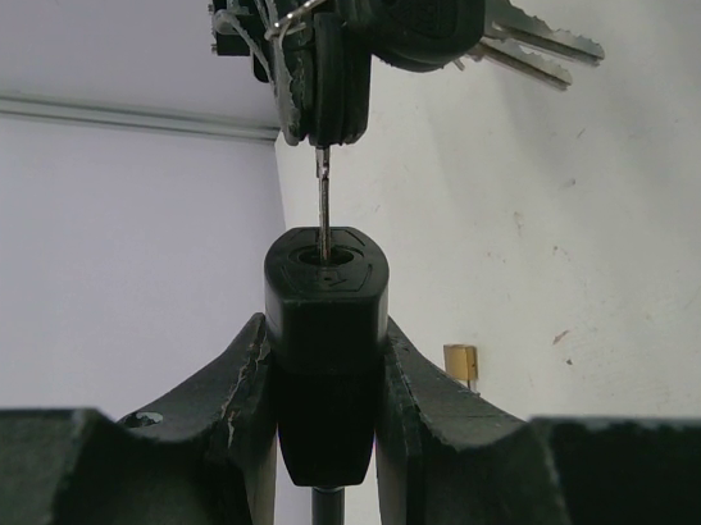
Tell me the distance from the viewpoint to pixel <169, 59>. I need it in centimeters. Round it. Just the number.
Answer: 73
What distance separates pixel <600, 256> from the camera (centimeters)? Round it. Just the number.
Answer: 30
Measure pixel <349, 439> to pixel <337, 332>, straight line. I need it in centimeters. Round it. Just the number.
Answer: 3
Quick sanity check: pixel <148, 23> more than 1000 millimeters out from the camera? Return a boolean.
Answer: false
